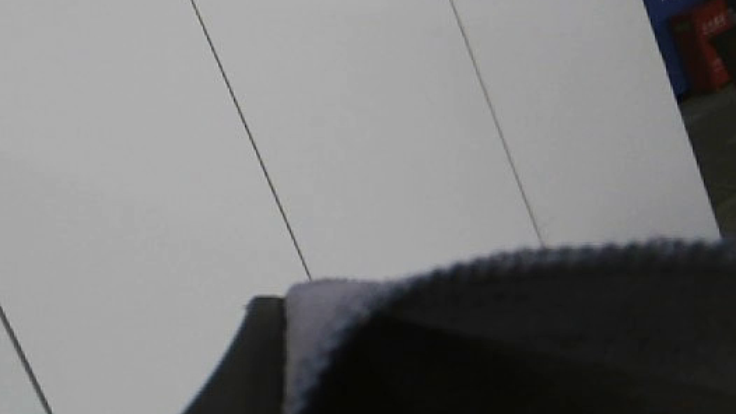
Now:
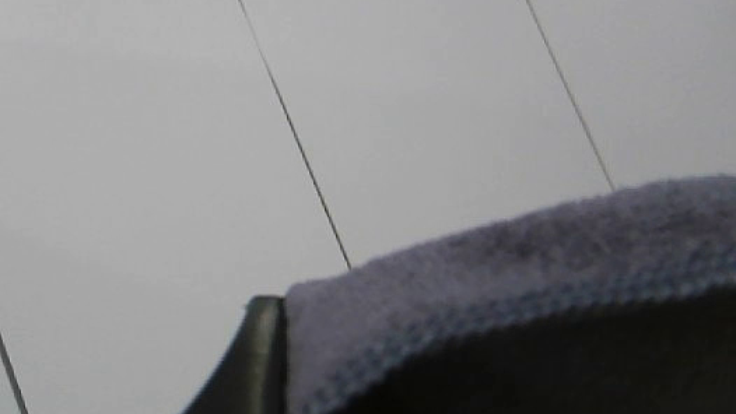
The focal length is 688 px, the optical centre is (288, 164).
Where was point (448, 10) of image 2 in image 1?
out of view
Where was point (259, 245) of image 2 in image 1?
[176, 154]
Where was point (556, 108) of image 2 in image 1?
[428, 22]
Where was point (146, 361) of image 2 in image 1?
[86, 253]
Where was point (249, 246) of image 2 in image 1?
[168, 156]
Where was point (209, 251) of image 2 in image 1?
[133, 161]
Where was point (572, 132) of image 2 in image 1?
[442, 43]
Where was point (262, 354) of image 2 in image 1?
on the gripper
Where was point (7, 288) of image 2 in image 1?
out of view
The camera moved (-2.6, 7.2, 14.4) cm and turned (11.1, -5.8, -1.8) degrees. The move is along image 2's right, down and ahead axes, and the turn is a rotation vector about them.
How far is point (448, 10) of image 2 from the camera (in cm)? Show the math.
In image 1: out of view, so can't triangulate
Depth by eye ≈ 90.3 cm
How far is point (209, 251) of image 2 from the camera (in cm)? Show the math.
In image 1: (133, 161)
Lens distortion: small
With the camera's turn undone = (133, 161) rotated by (-11.1, 5.8, 1.8) degrees = (201, 291)
Parallax in y = 291 - 251 = 40 px
Pixels from centre = 291 - 164 = 127 px
Depth = (focal length * move down - pixels from centre * move ahead) / parallax = (688 * 7.2 - 127 * 14.4) / 40 = (4953.6 - 1828.8) / 40 = 3124.8 / 40 = 78.1 cm
